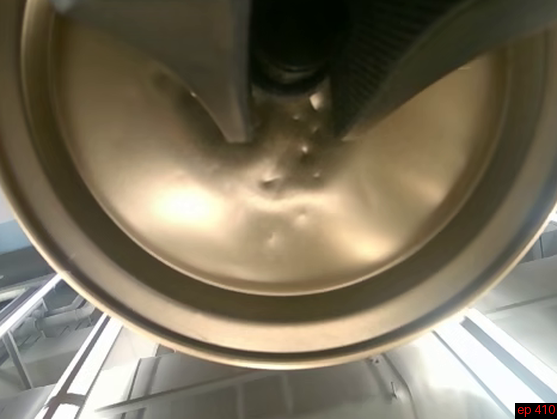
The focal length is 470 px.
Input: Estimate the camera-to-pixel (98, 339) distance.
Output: Roughly 2.88m.
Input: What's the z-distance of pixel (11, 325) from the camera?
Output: Its depth is about 4.23m.
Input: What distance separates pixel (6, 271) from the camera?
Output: Close to 5.77m.
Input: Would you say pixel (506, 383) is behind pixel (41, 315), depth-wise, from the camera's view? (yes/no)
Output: no
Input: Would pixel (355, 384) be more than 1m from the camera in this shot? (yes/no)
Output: yes
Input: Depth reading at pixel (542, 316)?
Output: Somewhere near 2.36m.
